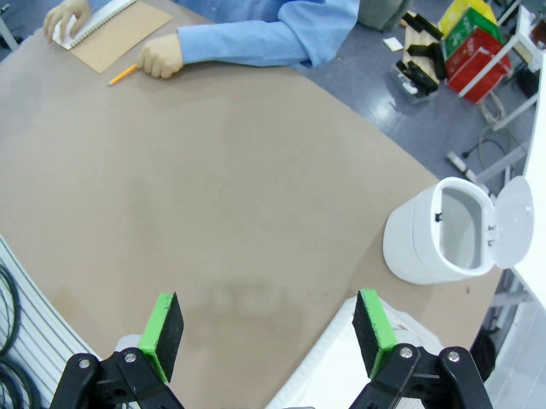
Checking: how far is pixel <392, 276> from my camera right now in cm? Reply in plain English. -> Depth: 47.2 cm.
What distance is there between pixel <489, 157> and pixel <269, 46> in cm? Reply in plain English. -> It's about 194.6 cm.
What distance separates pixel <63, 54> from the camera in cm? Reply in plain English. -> Approximately 50.7 cm.
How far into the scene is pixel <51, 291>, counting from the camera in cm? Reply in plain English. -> 38.8 cm.
